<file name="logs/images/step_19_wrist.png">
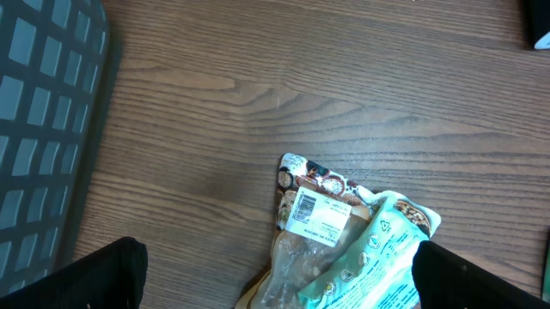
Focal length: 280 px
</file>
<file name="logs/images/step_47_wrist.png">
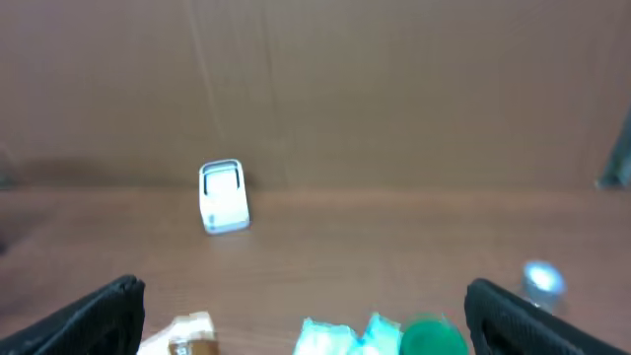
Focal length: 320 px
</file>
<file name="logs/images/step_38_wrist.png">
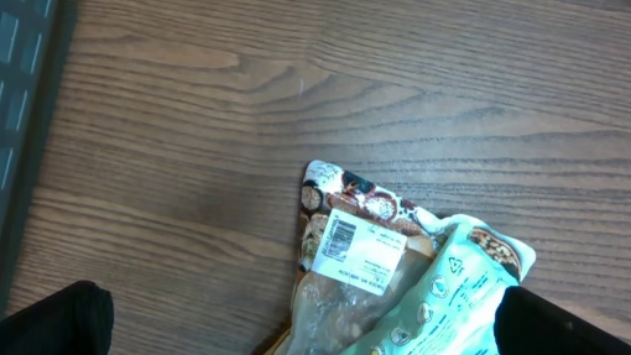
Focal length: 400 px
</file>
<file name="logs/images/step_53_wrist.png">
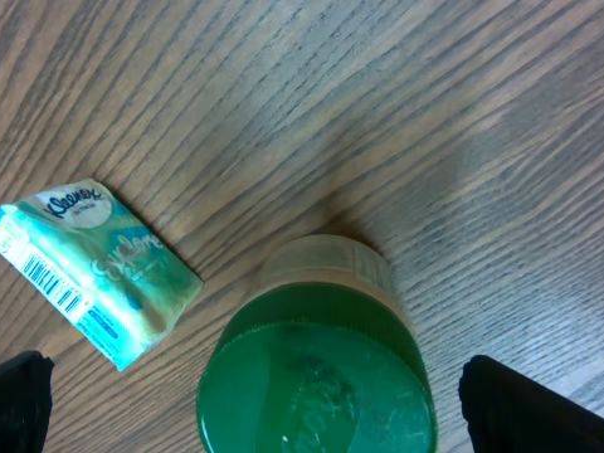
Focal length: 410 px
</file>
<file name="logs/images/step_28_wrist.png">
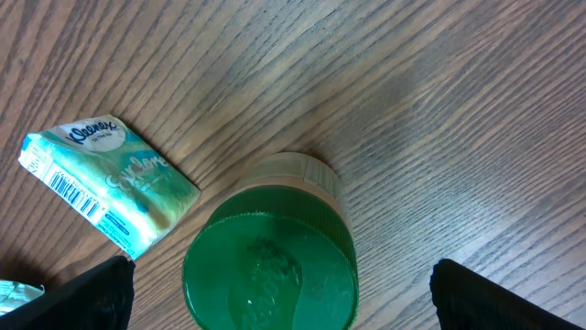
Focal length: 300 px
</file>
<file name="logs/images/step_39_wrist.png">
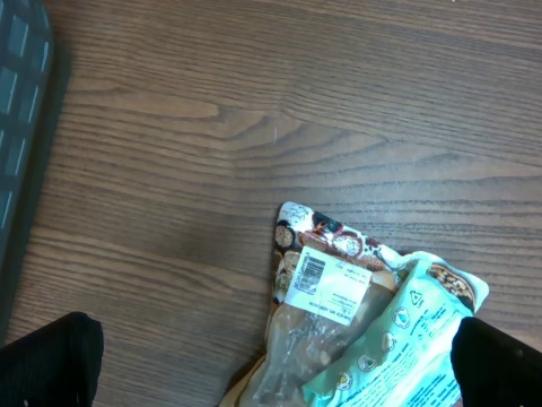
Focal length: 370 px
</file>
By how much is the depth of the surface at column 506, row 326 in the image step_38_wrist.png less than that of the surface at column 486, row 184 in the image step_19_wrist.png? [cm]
17.4 cm
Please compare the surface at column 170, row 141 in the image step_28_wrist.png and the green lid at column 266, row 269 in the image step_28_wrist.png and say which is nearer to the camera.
the green lid at column 266, row 269 in the image step_28_wrist.png
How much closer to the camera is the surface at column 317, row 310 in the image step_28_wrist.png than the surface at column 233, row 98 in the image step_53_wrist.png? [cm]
6.9 cm
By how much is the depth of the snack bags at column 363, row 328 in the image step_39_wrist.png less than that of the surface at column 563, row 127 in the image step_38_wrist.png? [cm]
3.9 cm
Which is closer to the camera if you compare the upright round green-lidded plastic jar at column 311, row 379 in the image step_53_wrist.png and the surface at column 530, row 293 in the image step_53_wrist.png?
the upright round green-lidded plastic jar at column 311, row 379 in the image step_53_wrist.png
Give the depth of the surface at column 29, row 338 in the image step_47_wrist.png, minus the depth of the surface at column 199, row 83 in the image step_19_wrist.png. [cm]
-22.8 cm
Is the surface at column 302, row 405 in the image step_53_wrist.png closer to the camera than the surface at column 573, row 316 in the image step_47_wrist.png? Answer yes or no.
yes
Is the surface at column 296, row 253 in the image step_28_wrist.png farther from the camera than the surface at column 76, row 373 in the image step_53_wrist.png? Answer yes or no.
no
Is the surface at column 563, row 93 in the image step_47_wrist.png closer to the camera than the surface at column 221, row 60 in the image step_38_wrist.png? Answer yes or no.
no
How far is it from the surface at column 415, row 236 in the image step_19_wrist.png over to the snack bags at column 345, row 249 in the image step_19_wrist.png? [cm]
about 6.2 cm
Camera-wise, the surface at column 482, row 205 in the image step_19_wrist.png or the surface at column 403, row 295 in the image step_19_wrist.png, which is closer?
the surface at column 403, row 295 in the image step_19_wrist.png
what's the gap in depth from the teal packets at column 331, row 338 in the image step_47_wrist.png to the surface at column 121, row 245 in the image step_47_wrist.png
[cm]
about 23.4 cm
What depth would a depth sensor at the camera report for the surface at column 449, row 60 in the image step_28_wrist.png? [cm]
about 15.5 cm
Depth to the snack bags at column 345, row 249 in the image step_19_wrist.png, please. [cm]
about 24.0 cm
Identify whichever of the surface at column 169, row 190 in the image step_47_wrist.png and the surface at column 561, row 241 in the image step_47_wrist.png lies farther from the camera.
the surface at column 169, row 190 in the image step_47_wrist.png
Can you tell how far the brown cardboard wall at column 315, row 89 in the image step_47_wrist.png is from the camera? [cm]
about 64.0 cm
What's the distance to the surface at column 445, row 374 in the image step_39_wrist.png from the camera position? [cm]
about 22.5 cm
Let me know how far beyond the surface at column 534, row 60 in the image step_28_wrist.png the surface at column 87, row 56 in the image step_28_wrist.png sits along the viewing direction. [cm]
about 2.6 cm
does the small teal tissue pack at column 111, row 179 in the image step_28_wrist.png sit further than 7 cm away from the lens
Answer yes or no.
yes
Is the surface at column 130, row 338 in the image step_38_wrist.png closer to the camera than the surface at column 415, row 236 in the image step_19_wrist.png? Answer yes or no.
no
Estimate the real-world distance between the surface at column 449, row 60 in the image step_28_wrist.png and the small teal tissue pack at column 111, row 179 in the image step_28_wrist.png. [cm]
about 18.2 cm
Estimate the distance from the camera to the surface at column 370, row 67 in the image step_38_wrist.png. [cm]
about 28.1 cm
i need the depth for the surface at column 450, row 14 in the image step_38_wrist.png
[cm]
about 28.2 cm
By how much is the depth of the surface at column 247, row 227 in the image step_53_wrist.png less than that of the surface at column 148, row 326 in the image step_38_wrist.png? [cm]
9.0 cm
